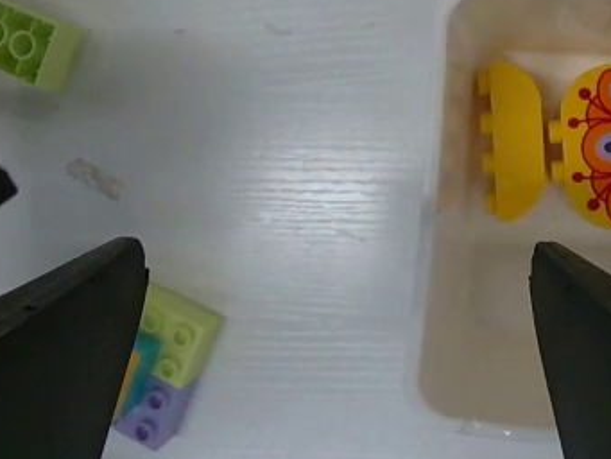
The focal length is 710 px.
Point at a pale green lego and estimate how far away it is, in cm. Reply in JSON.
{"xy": [17, 42], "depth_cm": 32.5}
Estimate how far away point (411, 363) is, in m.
0.222
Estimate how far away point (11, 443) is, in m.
0.095
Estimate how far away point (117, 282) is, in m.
0.134
